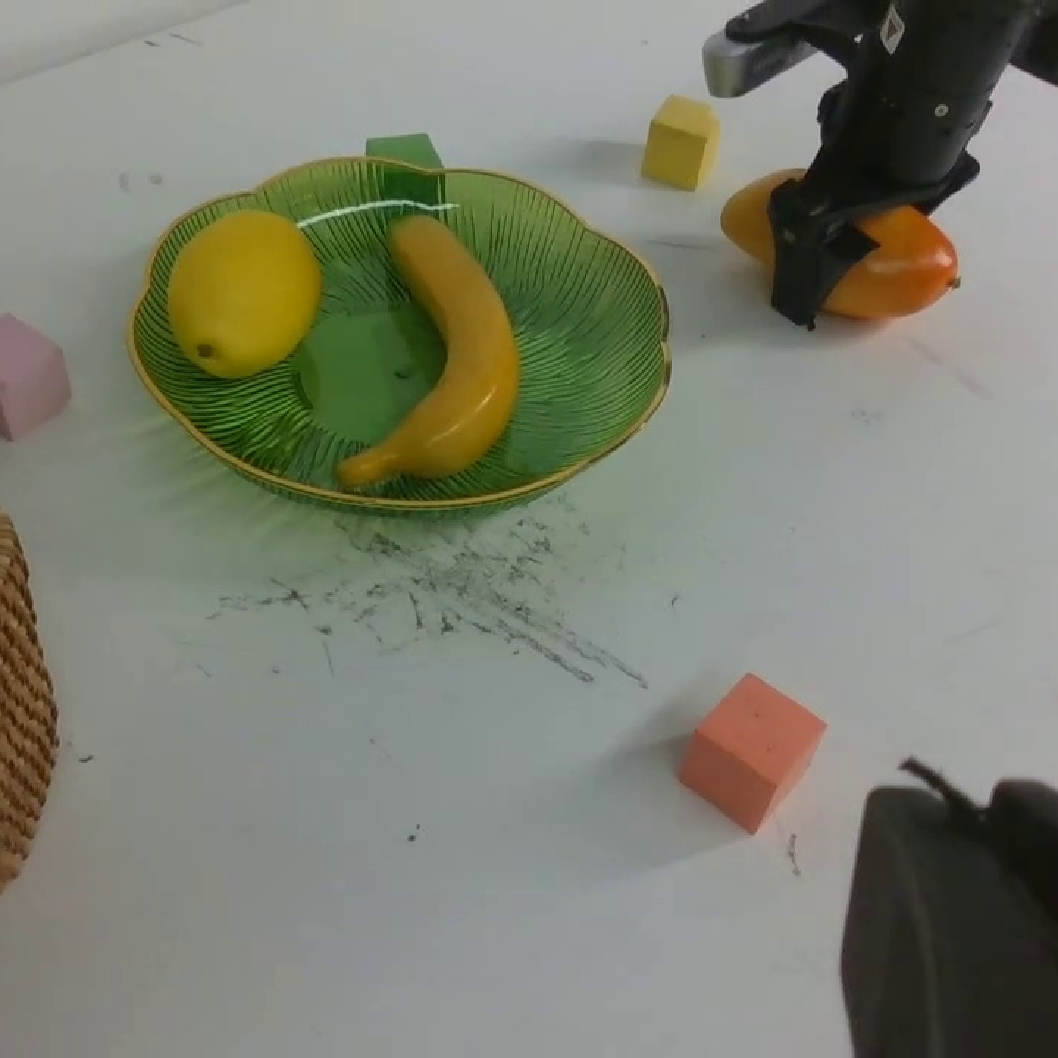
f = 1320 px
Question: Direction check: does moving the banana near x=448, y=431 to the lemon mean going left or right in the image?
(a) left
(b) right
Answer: (a)

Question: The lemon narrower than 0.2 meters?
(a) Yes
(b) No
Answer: (a)

